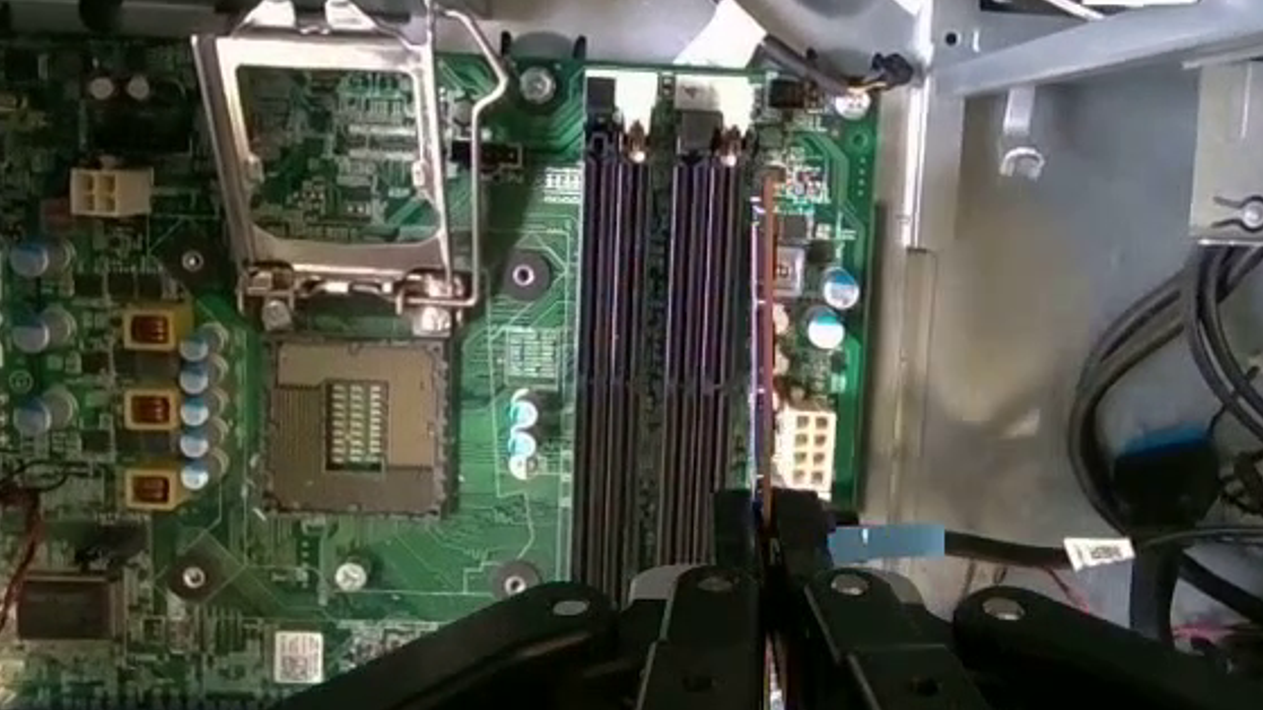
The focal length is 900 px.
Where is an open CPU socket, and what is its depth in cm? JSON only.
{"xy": [355, 421], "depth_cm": 20.6}
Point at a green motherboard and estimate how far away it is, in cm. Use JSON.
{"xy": [536, 265], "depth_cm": 20.5}
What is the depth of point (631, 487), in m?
0.21
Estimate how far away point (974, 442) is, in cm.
23.3
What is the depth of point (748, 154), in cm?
20.4
